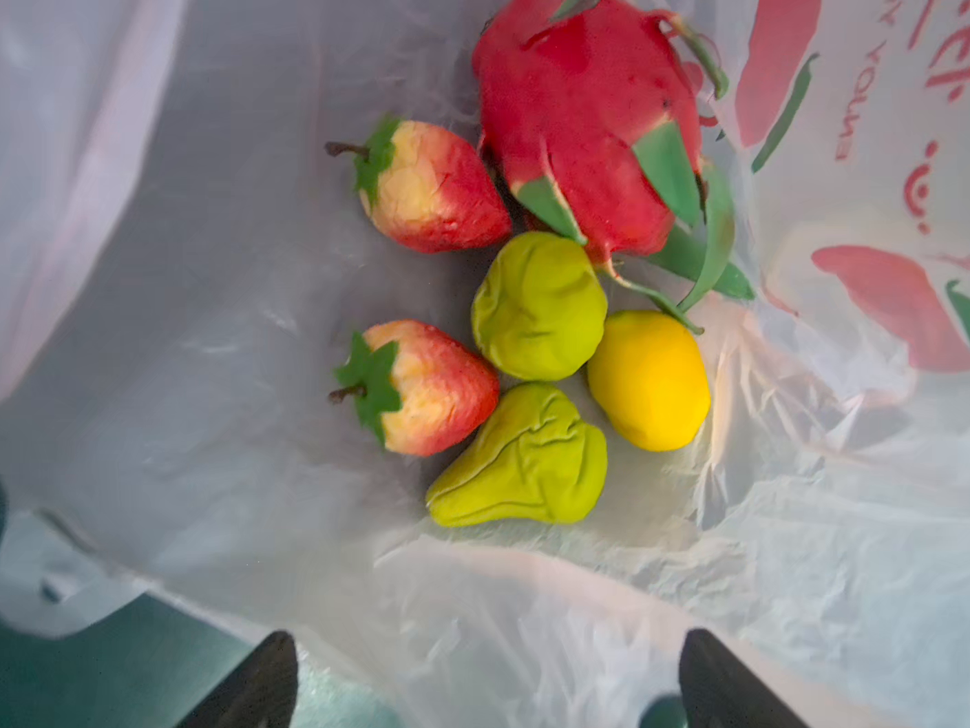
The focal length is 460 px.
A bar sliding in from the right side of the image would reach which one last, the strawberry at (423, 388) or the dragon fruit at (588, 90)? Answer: the strawberry
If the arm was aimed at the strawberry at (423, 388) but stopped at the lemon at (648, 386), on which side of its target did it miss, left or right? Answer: right
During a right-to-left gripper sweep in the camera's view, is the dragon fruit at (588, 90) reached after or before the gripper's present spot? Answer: before
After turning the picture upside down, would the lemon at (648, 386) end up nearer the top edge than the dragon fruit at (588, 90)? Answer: yes
